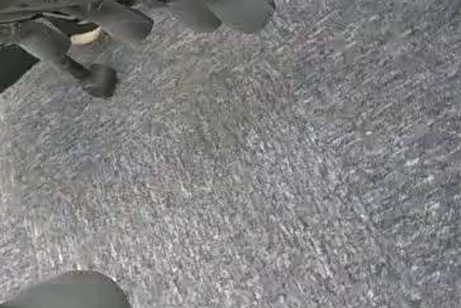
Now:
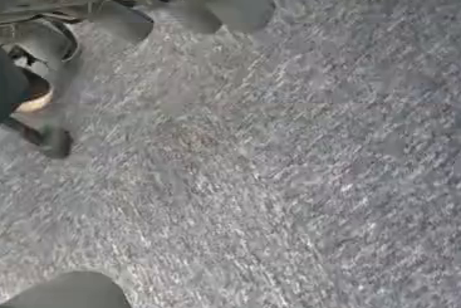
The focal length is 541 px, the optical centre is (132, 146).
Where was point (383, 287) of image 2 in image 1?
[440, 270]
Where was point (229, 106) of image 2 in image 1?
[291, 62]
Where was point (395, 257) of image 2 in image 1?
[456, 241]
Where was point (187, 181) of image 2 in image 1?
[237, 136]
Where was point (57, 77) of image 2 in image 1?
hidden
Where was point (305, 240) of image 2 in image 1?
[359, 212]
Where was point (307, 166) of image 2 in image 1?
[370, 135]
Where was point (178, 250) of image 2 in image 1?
[220, 206]
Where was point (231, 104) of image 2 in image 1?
[294, 61]
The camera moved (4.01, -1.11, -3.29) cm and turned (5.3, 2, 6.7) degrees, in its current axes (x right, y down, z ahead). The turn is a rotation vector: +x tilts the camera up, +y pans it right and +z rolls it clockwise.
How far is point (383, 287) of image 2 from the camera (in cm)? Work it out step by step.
Same point in image 1: (440, 270)
Lens distortion: small
Corrected for the turn = (440, 270) rotated by (-5.3, -2, -6.7) degrees = (437, 285)
Parallax in x = 437 - 383 = 54 px
Pixels from centre = 437 - 132 = 305 px
Depth = (focal length * move right - pixels from centre * move ahead) / parallax = (541 * 4.01 - 305 * (-3.29)) / 54 = (2169.41 - (-1003.45)) / 54 = 3172.86 / 54 = 58.8 cm
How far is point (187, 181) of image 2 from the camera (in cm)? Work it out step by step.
Same point in image 1: (237, 136)
Lens distortion: small
Corrected for the turn = (237, 136) rotated by (-5.3, -2, -6.7) degrees = (219, 175)
Parallax in x = 219 - 187 = 32 px
Pixels from centre = 219 - 132 = 87 px
Depth = (focal length * move right - pixels from centre * move ahead) / parallax = (541 * 4.01 - 87 * (-3.29)) / 32 = (2169.41 - (-286.23)) / 32 = 2455.64 / 32 = 76.7 cm
